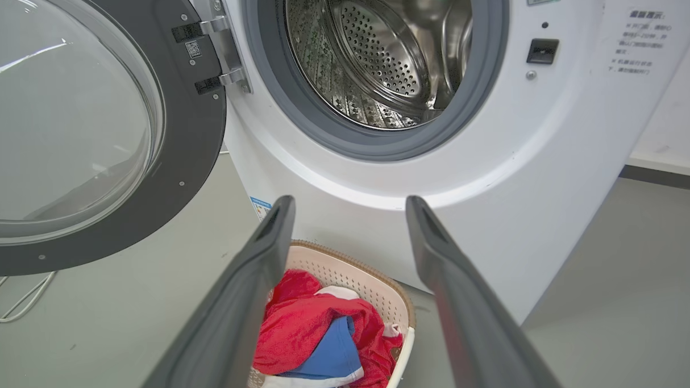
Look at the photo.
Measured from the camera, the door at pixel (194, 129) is forty-three centimetres away.
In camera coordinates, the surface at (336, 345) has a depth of forty-three centimetres.
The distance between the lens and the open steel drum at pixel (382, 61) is seventy-two centimetres.
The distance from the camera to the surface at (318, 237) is sixty-four centimetres.
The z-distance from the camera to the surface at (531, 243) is thirty-seven centimetres.
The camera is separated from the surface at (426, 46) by sixty-five centimetres.
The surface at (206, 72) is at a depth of forty-one centimetres.
